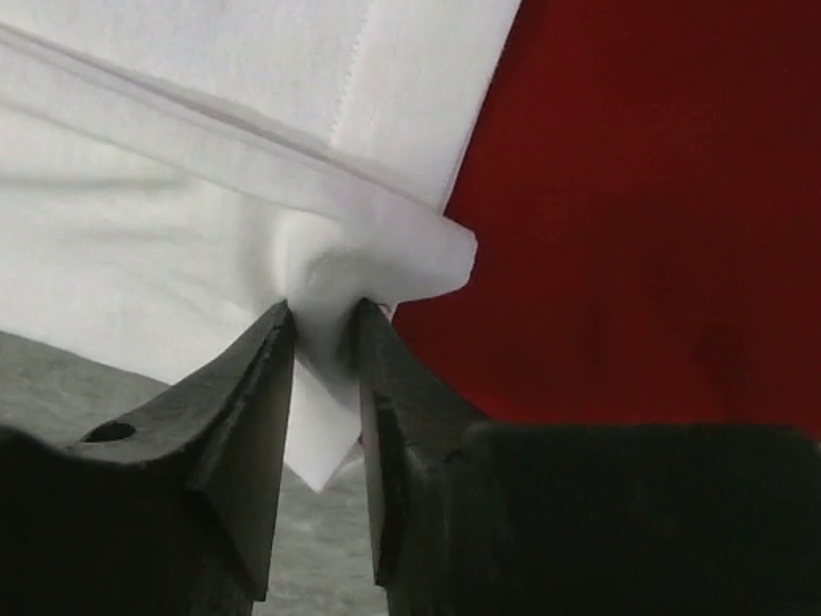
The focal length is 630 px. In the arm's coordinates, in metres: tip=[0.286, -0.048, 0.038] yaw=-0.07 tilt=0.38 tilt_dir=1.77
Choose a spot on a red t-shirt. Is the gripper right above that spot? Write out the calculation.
Red t-shirt: pixel (669, 150)
Spot straight below the gripper: (324, 319)
Gap right in the image ~ 0.068 m
Gap up in the image ~ 0.045 m
Image right, in the arm's axes = (cos(yaw), sin(yaw)) = (cos(-0.07), sin(-0.07)) = (0.998, -0.070)
Image up, in the arm's axes = (-sin(yaw), cos(yaw)) = (0.070, 0.998)
Move = gap right * image right + gap up * image up = 0.068 * (0.998, -0.070) + 0.045 * (0.070, 0.998) = (0.071, 0.040) m
Goal = tip + move = (0.286, -0.048) + (0.071, 0.040) = (0.357, -0.008) m
Length of the move = sqrt(0.071**2 + 0.040**2) = 0.081 m
Lined up (within 0.02 m)? 0.081 >= 0.02, so no
